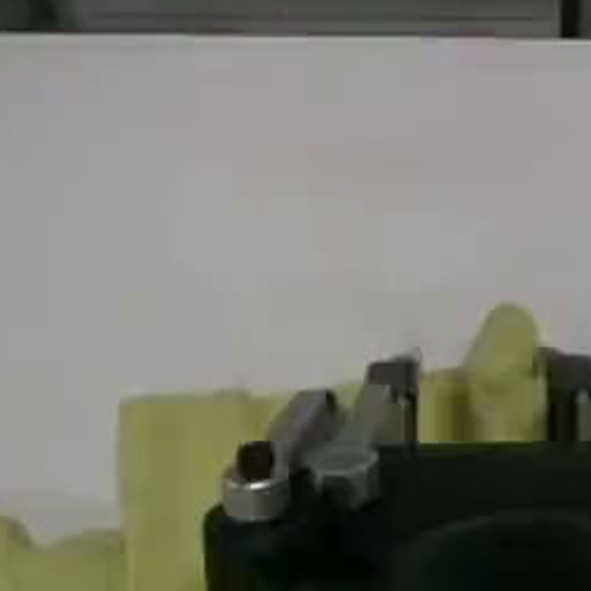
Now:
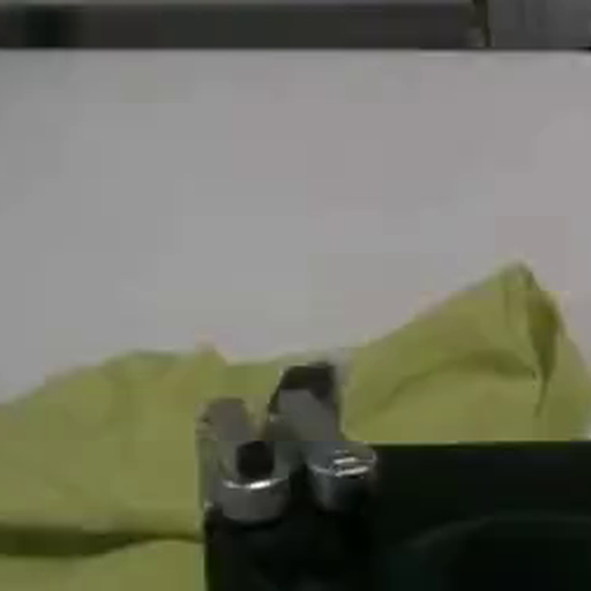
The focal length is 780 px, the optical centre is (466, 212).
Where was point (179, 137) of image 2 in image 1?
[127, 242]
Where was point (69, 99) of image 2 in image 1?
out of view
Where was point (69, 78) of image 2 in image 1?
out of view
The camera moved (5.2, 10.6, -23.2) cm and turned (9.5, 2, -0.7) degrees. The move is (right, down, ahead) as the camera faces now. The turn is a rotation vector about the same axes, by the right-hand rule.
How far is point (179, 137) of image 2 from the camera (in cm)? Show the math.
In image 1: (127, 242)
Lens distortion: small
Corrected for the turn = (127, 242) rotated by (-9.5, -2, 0.7) degrees = (86, 371)
Parallax in y = 371 - 137 = 234 px
Pixels from centre = 371 - 212 = 159 px
Depth = (focal length · move down - pixels from centre · move ahead) / parallax = (780 · 10.6 - 159 · (-23.2)) / 234 = (8268 - (-3688.8)) / 234 = 11956.8 / 234 = 51.1 cm
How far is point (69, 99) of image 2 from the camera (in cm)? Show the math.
In image 1: out of view, so can't triangulate
Depth ≈ 57.8 cm
